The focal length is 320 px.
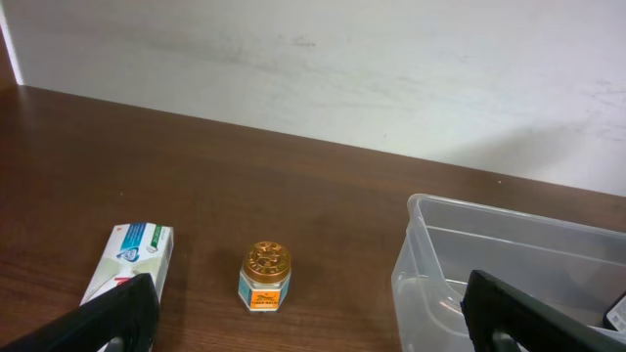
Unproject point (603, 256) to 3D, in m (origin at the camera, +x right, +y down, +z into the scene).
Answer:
(0.285, 0.079, 0.311)

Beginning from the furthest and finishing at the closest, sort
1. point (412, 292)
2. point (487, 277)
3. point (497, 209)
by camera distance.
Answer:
point (497, 209)
point (412, 292)
point (487, 277)

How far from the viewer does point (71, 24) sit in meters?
0.541

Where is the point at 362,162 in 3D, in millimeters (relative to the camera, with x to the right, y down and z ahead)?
(86, -26, 573)

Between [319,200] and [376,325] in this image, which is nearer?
[376,325]

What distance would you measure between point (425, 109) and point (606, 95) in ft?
1.053

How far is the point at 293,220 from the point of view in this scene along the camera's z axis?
1.296ft

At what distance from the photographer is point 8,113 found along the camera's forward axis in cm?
49.6

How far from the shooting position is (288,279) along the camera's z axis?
0.268m

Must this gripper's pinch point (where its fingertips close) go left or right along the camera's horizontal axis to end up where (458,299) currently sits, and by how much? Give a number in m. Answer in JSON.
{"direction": "right", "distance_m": 0.089}

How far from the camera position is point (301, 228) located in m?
0.384

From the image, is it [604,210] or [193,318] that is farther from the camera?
[604,210]

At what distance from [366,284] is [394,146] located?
36.4cm

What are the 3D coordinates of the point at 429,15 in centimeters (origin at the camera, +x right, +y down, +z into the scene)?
(18.8, -26.5, 51.6)

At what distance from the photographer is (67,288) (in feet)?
0.858

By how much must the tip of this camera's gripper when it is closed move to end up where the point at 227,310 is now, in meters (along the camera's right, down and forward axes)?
(-0.074, 0.080, 0.175)

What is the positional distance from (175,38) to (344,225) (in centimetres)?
43.4

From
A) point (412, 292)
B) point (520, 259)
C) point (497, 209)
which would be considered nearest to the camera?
point (412, 292)

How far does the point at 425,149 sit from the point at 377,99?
5.69 inches

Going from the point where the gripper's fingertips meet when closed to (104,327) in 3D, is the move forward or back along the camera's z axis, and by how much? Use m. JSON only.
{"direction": "back", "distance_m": 0.024}

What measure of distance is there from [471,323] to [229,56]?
0.567 m

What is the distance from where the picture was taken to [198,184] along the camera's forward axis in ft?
1.392

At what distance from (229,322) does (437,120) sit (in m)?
0.509

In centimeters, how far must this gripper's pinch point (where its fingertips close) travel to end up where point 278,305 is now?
19.5

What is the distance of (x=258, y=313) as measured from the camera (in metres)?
0.274

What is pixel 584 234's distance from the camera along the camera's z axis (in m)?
0.302

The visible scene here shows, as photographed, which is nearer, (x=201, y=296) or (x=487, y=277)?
(x=487, y=277)
